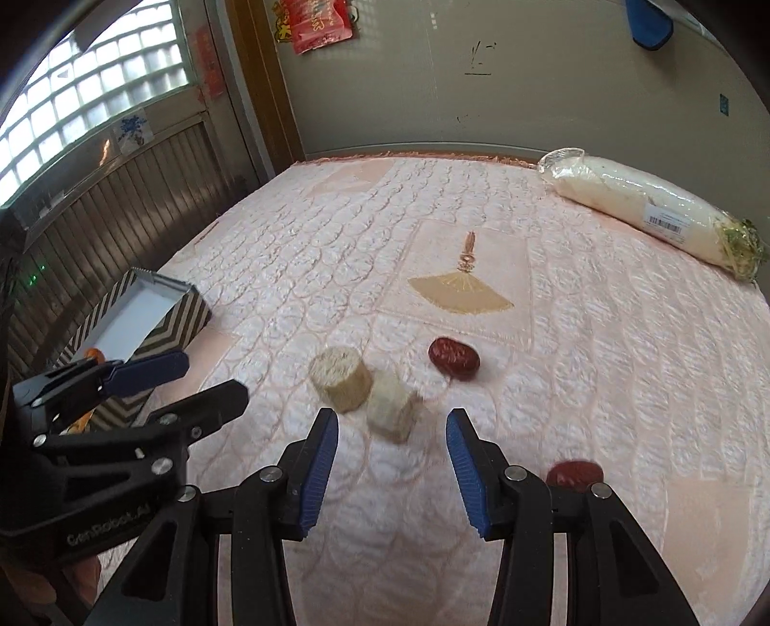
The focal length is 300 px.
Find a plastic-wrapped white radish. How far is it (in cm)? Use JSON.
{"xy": [613, 183], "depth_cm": 20.9}
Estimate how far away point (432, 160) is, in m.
0.405
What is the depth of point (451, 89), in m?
0.424
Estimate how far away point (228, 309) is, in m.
0.235
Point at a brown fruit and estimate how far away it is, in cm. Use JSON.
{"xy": [455, 359], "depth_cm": 15.1}
